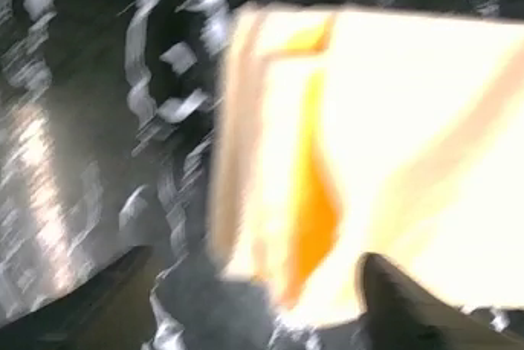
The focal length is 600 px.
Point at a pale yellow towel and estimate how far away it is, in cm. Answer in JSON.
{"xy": [485, 153], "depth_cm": 25.8}
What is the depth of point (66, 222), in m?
0.258
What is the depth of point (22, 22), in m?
0.235
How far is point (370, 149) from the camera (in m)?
0.252
